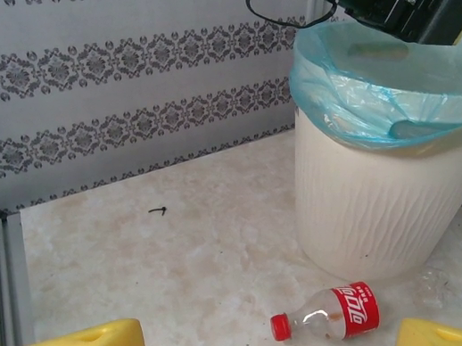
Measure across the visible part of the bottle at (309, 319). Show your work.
Physical span ≈ 12.9 cm
Endpoints: (272, 328), (376, 304)
Span in pixels = √((376 − 272)² + (328 − 304)²) = 107 px
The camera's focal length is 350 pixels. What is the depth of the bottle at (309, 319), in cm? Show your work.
Distance from the camera = focal length × physical span / span in pixels = 350 × 12.9 / 107 = 42.2 cm
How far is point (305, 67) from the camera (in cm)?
36.6
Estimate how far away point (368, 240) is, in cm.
44.5
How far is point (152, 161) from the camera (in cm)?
78.4
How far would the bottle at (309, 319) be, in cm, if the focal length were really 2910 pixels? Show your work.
Distance from the camera = focal length × physical span / span in pixels = 2910 × 12.9 / 107 = 350.8 cm
